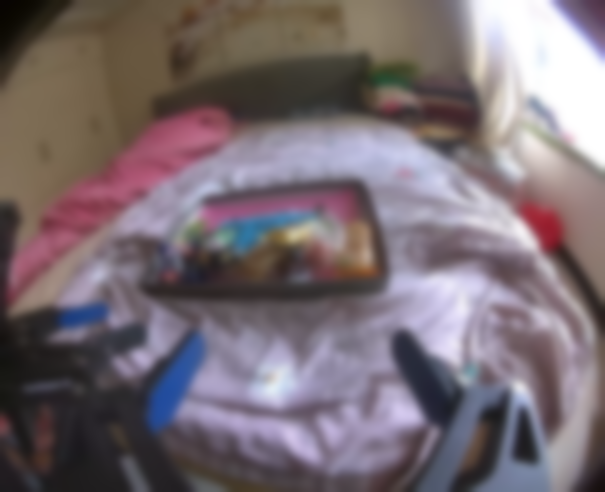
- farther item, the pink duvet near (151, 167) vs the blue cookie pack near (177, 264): the pink duvet
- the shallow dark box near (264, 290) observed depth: 0.229m
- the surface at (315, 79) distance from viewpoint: 1.542m
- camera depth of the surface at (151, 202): 0.535m
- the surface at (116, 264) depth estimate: 0.354m
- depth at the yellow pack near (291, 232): 0.243m
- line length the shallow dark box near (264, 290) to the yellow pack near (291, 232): 0.066m
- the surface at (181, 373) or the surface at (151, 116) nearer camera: the surface at (181, 373)
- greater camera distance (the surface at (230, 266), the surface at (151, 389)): the surface at (230, 266)
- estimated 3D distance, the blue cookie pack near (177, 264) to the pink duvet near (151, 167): 0.672m
